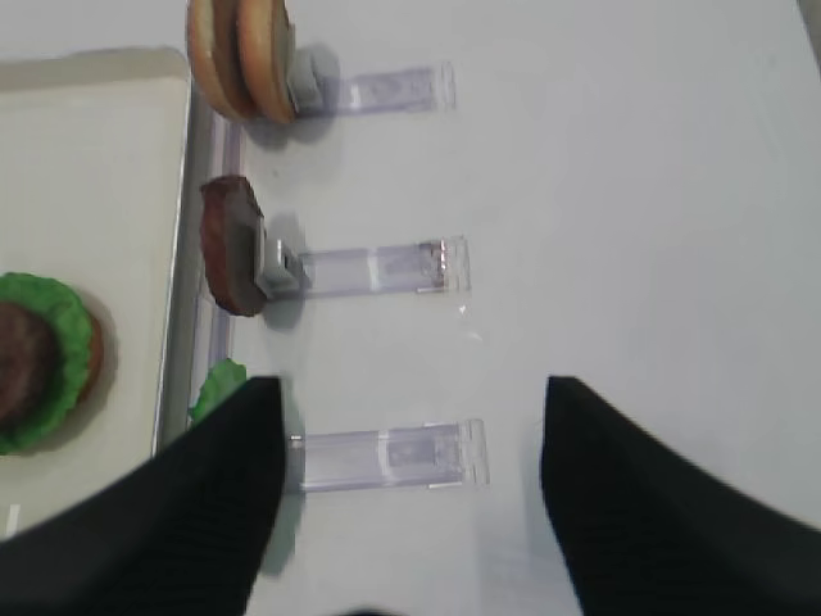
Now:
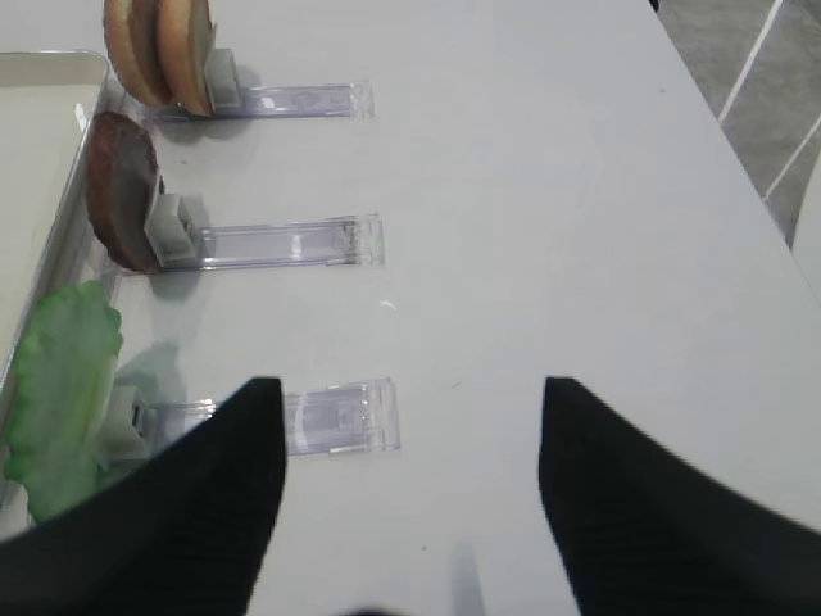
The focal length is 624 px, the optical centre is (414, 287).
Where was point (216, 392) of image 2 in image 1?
[328, 426]
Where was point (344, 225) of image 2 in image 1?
[431, 249]
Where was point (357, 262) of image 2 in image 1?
[445, 290]
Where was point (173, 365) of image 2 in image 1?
[289, 397]
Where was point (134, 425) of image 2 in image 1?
hidden
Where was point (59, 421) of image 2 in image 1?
hidden
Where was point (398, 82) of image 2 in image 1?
[482, 61]
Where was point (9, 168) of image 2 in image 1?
[116, 185]
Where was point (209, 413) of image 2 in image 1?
[324, 446]
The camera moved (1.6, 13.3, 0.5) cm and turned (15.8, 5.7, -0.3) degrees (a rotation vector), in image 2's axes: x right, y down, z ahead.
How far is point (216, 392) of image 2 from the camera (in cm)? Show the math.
Match in image 1: (328, 426)
Lens distortion: small
Without the rotation = (328, 426) rotated by (-15.8, -5.7, 0.3) degrees = (249, 628)
Shift in y = 628 - 392 = 236 px
Pixels from centre = 628 - 287 = 341 px
Depth = (focal length * move down - pixels from centre * move ahead) / shift = (624 * 13.3 - 341 * 0.5) / 236 = (8299.2 - 170.5) / 236 = 8128.7 / 236 = 34.4 cm
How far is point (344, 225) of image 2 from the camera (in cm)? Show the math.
Match in image 1: (431, 249)
Lens distortion: small
Without the rotation = (431, 249) rotated by (-15.8, -5.7, 0.3) degrees = (368, 423)
Shift in y = 423 - 225 = 198 px
Pixels from centre = 423 - 287 = 136 px
Depth = (focal length * move down - pixels from centre * move ahead) / shift = (624 * 13.3 - 136 * 0.5) / 198 = (8299.2 - 68) / 198 = 8231.2 / 198 = 41.6 cm
